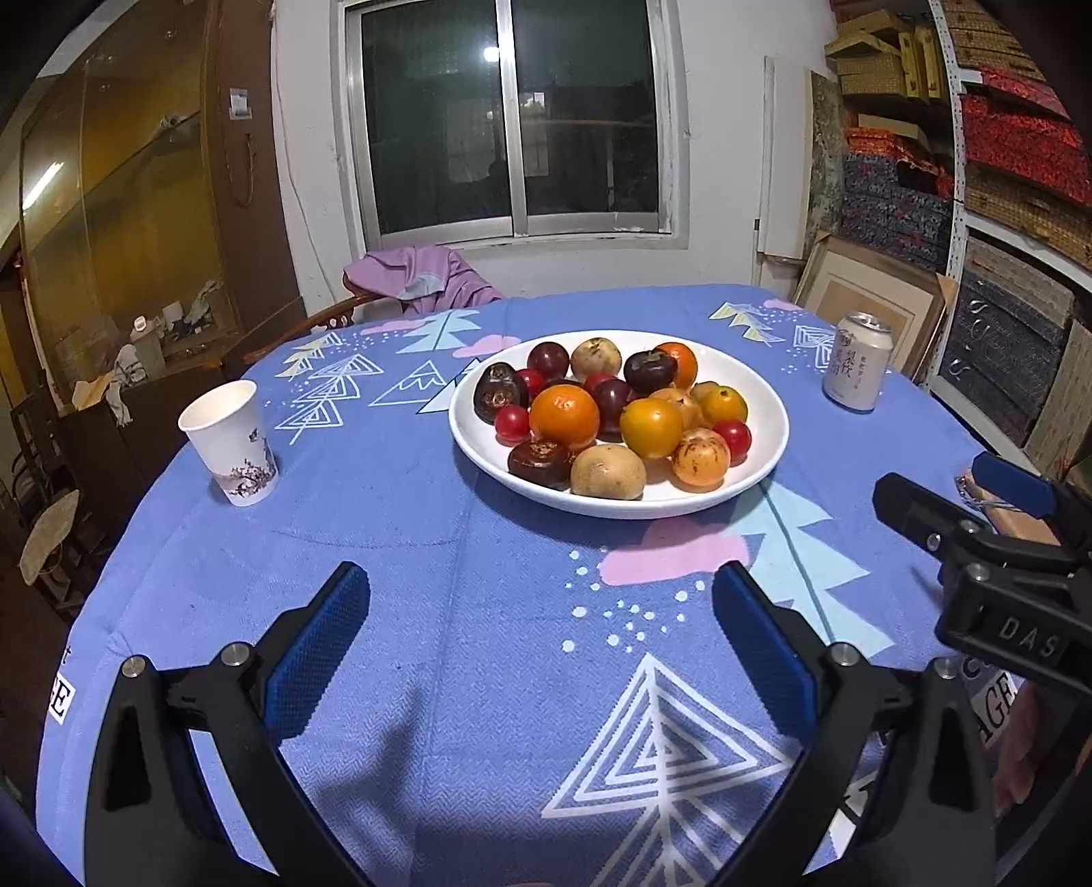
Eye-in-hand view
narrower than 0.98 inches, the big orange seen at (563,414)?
no
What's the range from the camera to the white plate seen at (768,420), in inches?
11.3 inches, roughly.
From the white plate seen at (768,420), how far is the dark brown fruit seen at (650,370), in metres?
The distance is about 0.101 metres.
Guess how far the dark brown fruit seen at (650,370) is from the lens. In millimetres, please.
Approximately 290 millimetres.
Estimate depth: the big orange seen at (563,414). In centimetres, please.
Roughly 26.7 centimetres from the viewpoint.
